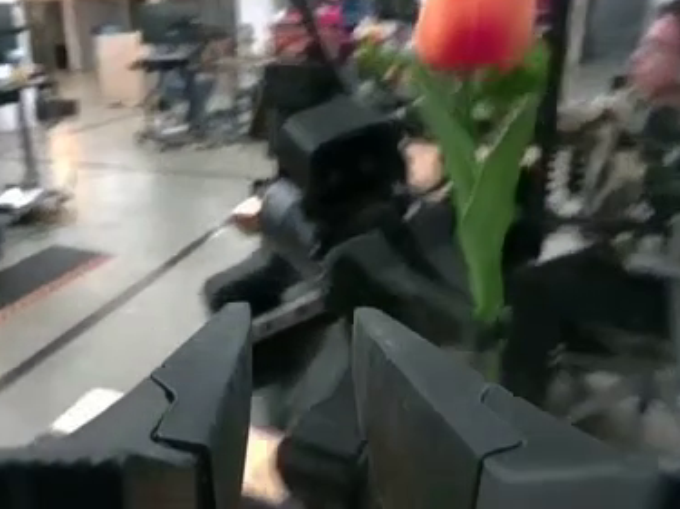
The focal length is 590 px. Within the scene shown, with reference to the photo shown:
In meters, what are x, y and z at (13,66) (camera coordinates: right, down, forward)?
(-2.159, -1.253, 3.578)

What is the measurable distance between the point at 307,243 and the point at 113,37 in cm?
635.7

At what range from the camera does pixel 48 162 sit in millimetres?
5003

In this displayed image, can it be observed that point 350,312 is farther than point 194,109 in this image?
No

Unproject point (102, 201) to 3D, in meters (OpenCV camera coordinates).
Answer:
(-1.962, -0.435, 4.619)

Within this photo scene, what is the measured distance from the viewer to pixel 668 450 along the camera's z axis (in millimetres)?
2051

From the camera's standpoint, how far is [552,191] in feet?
5.70

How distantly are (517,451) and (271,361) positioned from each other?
250 millimetres

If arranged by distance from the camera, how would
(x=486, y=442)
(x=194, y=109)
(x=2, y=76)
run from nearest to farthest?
(x=486, y=442) < (x=2, y=76) < (x=194, y=109)

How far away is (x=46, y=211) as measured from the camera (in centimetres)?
423.3

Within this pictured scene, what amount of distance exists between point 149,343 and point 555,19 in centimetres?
212.2

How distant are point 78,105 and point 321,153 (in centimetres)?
645.9

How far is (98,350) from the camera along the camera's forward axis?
2605 millimetres

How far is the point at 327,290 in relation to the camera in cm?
28.9

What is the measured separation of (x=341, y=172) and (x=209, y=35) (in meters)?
5.71

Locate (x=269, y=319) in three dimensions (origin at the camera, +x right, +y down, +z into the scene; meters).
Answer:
(-0.036, 0.032, 0.290)

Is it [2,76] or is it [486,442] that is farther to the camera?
[2,76]

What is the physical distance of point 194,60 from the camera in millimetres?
5689

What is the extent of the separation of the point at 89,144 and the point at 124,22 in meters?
1.31

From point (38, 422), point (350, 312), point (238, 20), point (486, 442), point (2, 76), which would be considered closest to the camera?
point (486, 442)

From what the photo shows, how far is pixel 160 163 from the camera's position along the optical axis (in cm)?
568.4

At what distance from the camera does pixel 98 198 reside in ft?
15.52

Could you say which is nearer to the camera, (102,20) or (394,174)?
(394,174)
